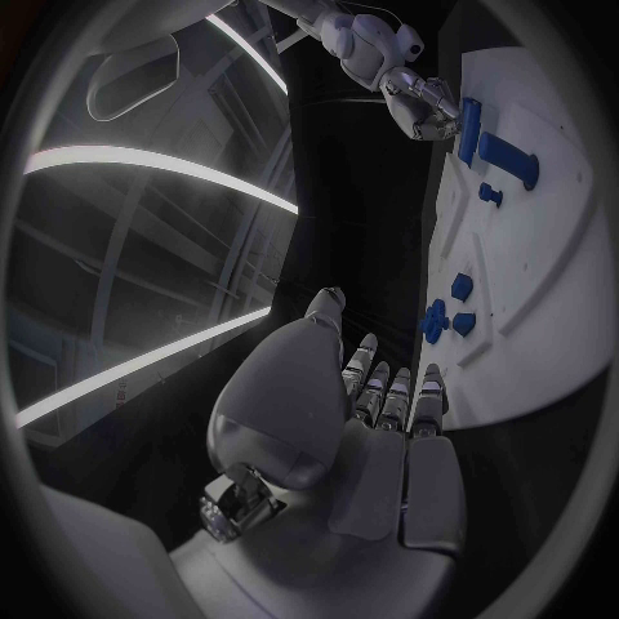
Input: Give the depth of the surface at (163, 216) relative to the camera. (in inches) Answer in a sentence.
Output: The surface at (163, 216) appears at a camera distance of 55.6 inches.
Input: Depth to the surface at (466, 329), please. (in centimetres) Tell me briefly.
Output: The surface at (466, 329) is at a depth of 12.3 centimetres.
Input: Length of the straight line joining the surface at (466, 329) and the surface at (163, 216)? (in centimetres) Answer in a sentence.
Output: The segment joining the surface at (466, 329) and the surface at (163, 216) has a length of 237.4 centimetres.
